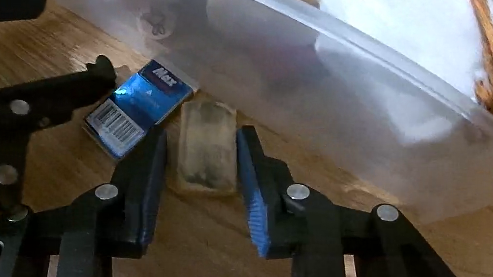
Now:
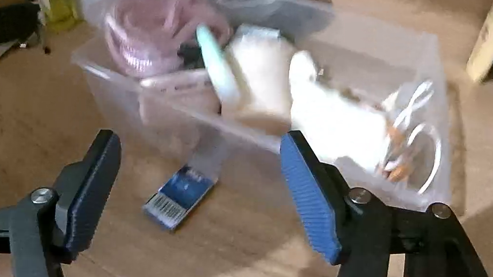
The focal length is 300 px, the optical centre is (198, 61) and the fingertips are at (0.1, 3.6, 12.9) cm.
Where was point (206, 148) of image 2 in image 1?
[185, 36]
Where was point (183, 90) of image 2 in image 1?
out of view
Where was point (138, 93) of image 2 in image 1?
out of view
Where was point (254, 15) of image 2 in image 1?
out of view
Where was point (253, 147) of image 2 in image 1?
[260, 19]
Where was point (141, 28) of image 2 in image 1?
out of view
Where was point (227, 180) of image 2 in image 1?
[213, 87]
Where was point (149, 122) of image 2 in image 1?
out of view
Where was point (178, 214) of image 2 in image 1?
[133, 135]
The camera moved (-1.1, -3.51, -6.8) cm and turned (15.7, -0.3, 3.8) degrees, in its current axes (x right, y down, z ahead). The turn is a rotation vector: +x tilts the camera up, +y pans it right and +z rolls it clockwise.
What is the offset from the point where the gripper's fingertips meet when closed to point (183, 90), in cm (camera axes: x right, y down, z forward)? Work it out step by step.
Match in image 1: out of view, so can't triangulate
Estimated depth ≈ 19.7 cm
Right of the camera = (x − centre x) × depth ÷ focal length = (183 − 198) × 19.7 ÷ 300 = -1.0 cm
Down from the camera = (y − centre y) × depth ÷ focal length = (90 − 61) × 19.7 ÷ 300 = 1.9 cm
From the fingertips = (right, down, depth) − fingertips = (-1.0, 1.9, 19.7) − (0.1, 3.6, 12.9) = (-1.1, -1.7, 6.8) cm
Is that point where the fingertips would close? no
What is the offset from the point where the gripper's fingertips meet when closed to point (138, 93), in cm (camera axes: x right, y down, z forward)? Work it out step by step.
Match in image 1: out of view, so can't triangulate
Estimated depth ≈ 18.2 cm
Right of the camera = (x − centre x) × depth ÷ focal length = (138 − 198) × 18.2 ÷ 300 = -3.6 cm
Down from the camera = (y − centre y) × depth ÷ focal length = (93 − 61) × 18.2 ÷ 300 = 1.9 cm
From the fingertips = (right, down, depth) − fingertips = (-3.6, 1.9, 18.2) − (0.1, 3.6, 12.9) = (-3.7, -1.7, 5.3) cm
Is that point where the fingertips would close? no
